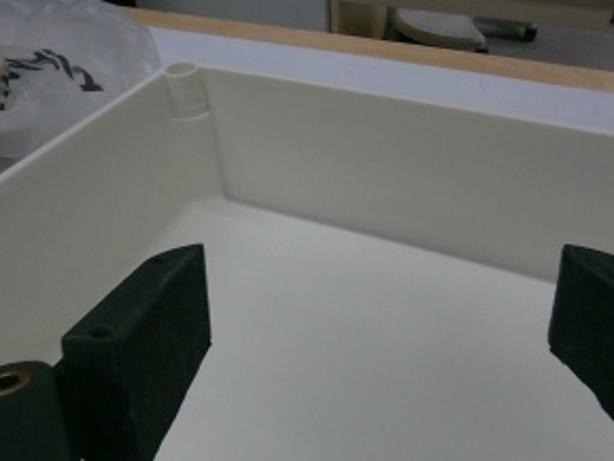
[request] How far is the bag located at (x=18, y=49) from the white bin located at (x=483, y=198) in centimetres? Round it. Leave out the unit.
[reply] 30
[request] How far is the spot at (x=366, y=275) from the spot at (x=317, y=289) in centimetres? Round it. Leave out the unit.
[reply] 3
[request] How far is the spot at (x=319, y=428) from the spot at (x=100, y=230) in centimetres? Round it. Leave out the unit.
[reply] 14
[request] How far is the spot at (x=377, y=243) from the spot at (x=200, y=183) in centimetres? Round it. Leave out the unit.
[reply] 11
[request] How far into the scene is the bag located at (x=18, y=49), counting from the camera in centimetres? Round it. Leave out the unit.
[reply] 31
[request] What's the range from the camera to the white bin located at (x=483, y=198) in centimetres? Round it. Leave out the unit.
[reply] 22
